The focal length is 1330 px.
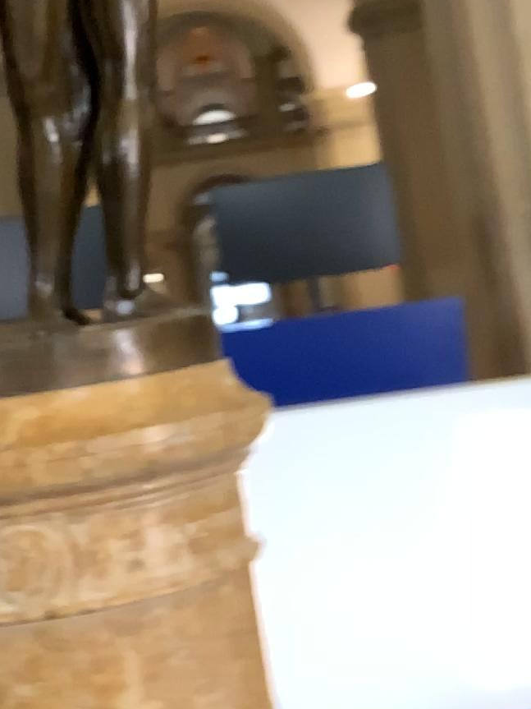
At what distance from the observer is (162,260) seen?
165cm

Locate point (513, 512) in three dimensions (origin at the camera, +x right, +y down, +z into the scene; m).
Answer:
(0.86, 0.54, 4.85)

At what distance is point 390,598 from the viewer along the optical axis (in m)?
4.89

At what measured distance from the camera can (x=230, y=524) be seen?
148 centimetres

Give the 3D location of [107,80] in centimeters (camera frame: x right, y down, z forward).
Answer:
(-20, -34, 161)

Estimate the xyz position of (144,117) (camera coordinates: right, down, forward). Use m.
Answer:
(-0.15, -0.29, 1.64)

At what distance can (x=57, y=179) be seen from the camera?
4.77 feet

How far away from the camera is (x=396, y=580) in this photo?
192 inches

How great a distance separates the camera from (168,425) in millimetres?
1398

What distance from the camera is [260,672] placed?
1.57 meters

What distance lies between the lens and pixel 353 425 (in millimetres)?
4819

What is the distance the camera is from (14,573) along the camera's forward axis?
139cm
